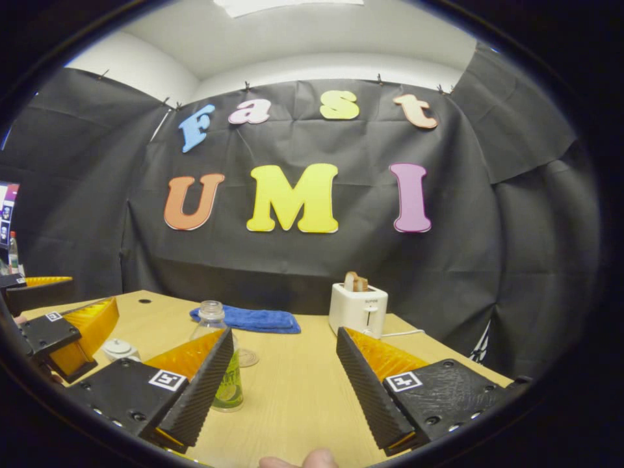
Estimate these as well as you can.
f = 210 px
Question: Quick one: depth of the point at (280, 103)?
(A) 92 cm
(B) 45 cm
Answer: A

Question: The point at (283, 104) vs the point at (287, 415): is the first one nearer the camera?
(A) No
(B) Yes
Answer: A

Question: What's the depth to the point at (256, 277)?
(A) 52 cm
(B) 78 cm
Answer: B

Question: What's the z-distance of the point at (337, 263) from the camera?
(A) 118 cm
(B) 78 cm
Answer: B

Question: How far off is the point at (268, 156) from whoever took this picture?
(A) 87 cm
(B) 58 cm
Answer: A

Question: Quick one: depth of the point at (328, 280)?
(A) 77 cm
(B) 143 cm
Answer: A

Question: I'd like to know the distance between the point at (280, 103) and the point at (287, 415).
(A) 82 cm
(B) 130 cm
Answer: B

